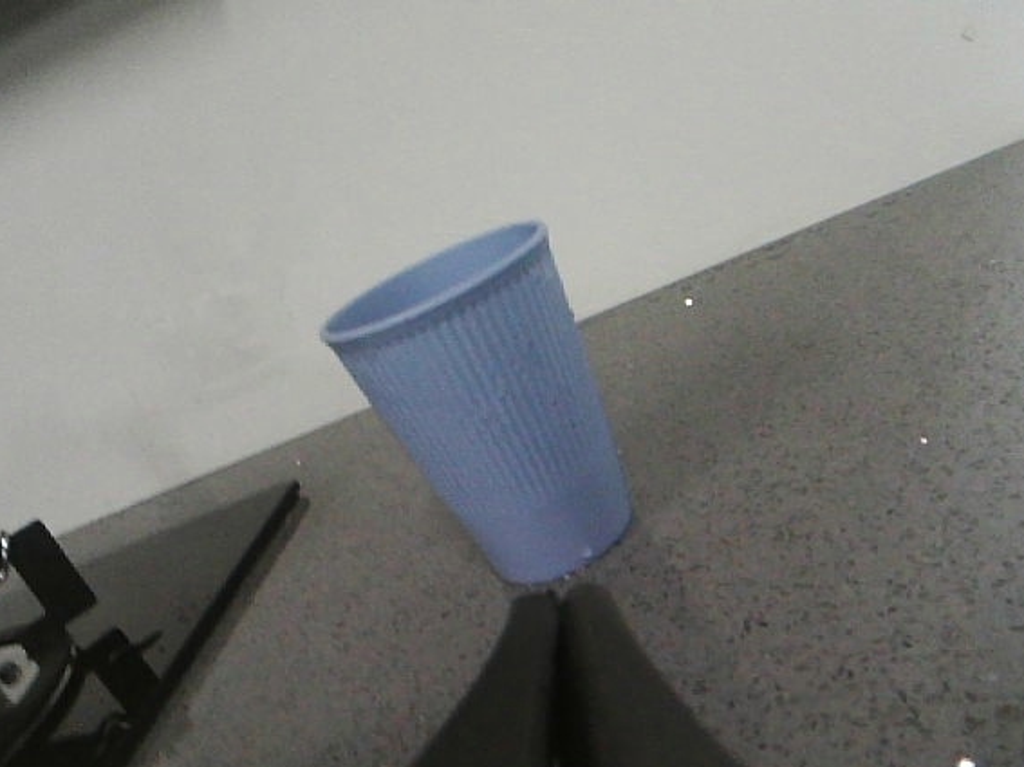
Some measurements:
(1) For a two-finger grasp, how wide is the ribbed light blue cup? Answer in a sentence.
Solution: A grasp on the ribbed light blue cup requires a jaw opening of about 6.5 centimeters.
(2) How long does the ribbed light blue cup measure from end to end? Answer in a sentence.
Solution: The object referred to as the ribbed light blue cup is roughly 12.5 centimeters long.
(3) How far does the camera sit from the ribbed light blue cup? Answer in a sentence.
Solution: Relative to the camera, the ribbed light blue cup sits at a depth of 26.1 centimeters.
